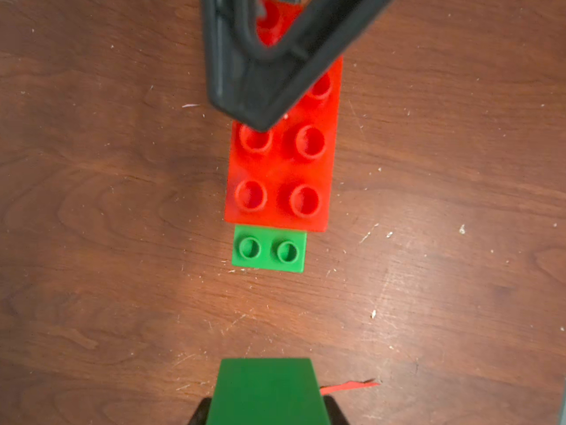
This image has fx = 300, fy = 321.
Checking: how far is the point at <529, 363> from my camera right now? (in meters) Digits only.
0.234
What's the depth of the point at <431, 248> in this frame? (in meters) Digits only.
0.233
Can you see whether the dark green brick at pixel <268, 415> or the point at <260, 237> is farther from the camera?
point at <260, 237>
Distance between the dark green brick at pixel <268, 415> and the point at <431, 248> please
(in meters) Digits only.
0.203
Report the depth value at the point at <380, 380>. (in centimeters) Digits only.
22.6
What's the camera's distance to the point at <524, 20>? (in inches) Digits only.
9.7
